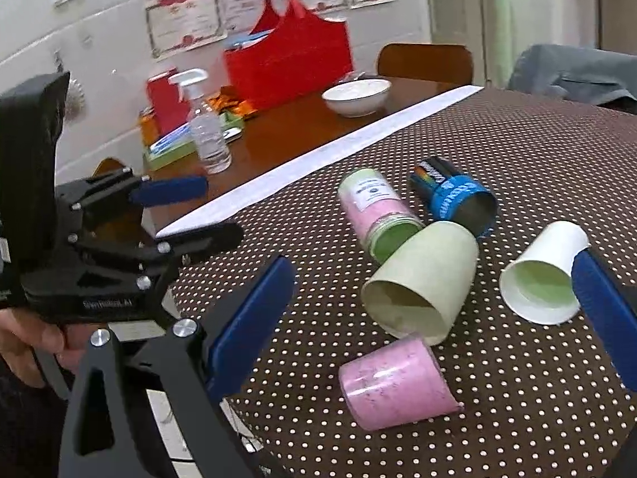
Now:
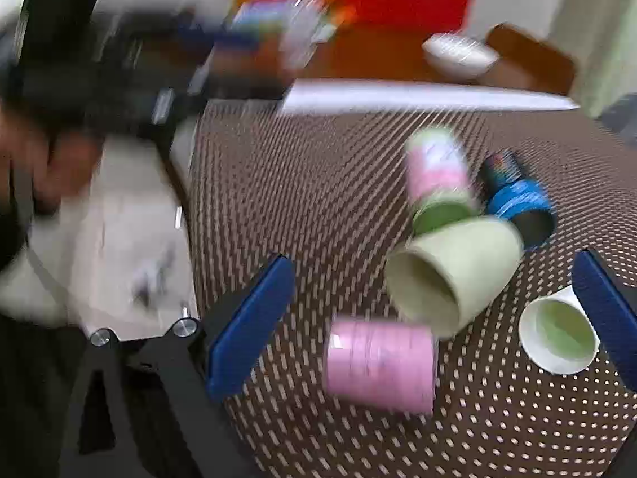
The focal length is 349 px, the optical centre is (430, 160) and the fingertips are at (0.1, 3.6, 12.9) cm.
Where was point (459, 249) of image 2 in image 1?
[419, 263]
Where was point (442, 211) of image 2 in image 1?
[392, 236]
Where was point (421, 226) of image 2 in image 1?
[381, 256]
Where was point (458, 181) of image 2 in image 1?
[395, 203]
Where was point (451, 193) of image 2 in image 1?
[393, 217]
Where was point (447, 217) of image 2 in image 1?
[400, 239]
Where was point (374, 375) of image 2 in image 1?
[392, 398]
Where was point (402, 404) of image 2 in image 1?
[423, 413]
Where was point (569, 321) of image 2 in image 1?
[544, 274]
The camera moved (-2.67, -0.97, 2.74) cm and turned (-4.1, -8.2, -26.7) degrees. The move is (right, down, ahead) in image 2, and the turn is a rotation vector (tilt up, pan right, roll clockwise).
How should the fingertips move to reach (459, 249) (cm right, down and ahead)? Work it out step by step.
In image 1: (419, 263)
Lens distortion: too large to triangulate
Depth ≈ 24.6 cm
Right of the camera = (x - centre x) · depth / focal length = (459 - 430) · 24.6 / 349 = 2.0 cm
Down from the camera = (y - centre y) · depth / focal length = (249 - 160) · 24.6 / 349 = 6.3 cm
From the fingertips = (right, down, depth) - fingertips = (2.0, 6.3, 24.6) - (0.1, 3.6, 12.9) = (1.9, 2.7, 11.7) cm
Would the fingertips close on that exact spot? no
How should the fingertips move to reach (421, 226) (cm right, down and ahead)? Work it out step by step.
In image 1: (381, 256)
Lens distortion: too large to triangulate
Depth ≈ 33.1 cm
Right of the camera = (x - centre x) · depth / focal length = (421 - 430) · 33.1 / 349 = -0.9 cm
Down from the camera = (y - centre y) · depth / focal length = (226 - 160) · 33.1 / 349 = 6.3 cm
From the fingertips = (right, down, depth) - fingertips = (-0.9, 6.3, 33.1) - (0.1, 3.6, 12.9) = (-1.0, 2.7, 20.2) cm
Would the fingertips close on that exact spot? no
